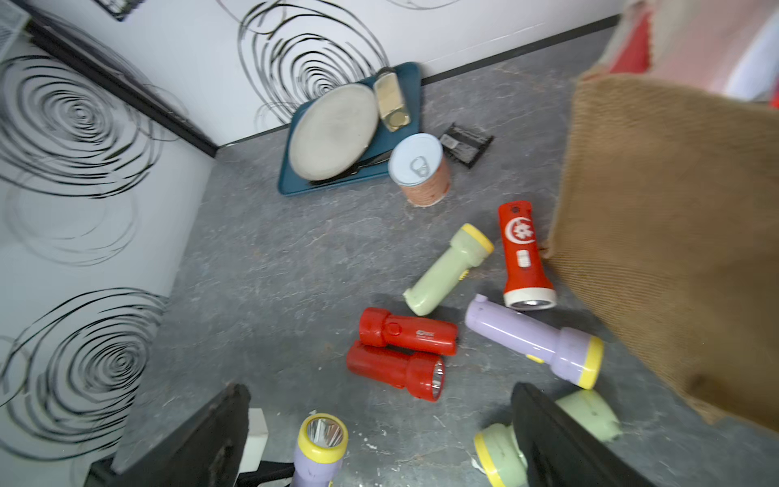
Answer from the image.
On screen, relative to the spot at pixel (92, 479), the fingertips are higher.
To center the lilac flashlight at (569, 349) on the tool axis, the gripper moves 16.9 centimetres right and 10.3 centimetres down.
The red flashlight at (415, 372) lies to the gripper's right.
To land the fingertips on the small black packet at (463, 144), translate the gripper 11.7 centimetres right, 3.0 centimetres up and 35.3 centimetres forward.
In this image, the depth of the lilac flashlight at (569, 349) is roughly 24.7 centimetres.
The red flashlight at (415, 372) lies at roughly 30.2 centimetres from the camera.
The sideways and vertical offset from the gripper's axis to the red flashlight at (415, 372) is 3.6 centimetres right and 16.7 centimetres down.
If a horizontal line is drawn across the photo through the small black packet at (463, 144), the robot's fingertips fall below it.
